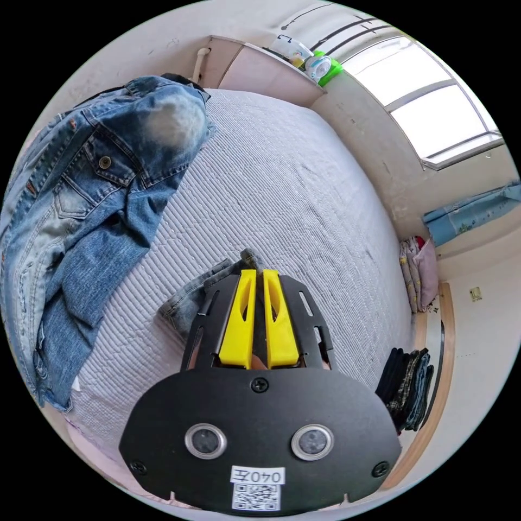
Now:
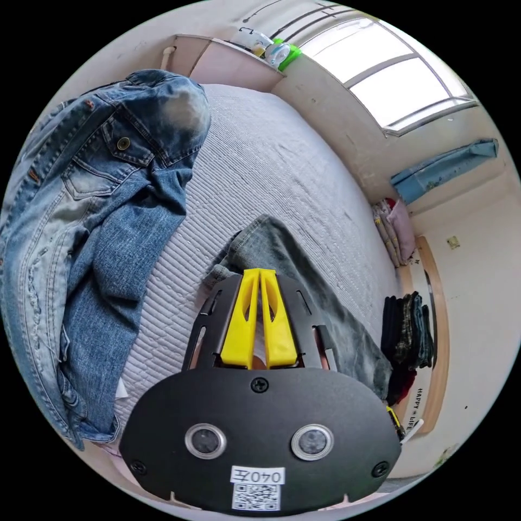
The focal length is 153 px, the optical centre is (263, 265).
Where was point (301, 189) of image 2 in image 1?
[315, 220]
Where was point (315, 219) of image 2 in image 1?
[324, 258]
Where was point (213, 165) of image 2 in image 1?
[206, 185]
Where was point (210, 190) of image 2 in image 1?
[191, 217]
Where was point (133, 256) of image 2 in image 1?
[89, 287]
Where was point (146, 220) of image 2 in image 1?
[107, 251]
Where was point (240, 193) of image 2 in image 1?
[228, 222]
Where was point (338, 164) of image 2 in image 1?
[370, 192]
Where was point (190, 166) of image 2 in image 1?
[174, 187]
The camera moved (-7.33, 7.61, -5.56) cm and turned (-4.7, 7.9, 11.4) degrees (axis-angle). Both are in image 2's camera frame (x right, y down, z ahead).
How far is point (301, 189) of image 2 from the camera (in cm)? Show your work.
In image 1: (315, 220)
Lens distortion: too large to triangulate
Depth by eye ≈ 52.0 cm
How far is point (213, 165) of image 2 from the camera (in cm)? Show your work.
In image 1: (206, 185)
Lens distortion: too large to triangulate
Depth by eye ≈ 30.6 cm
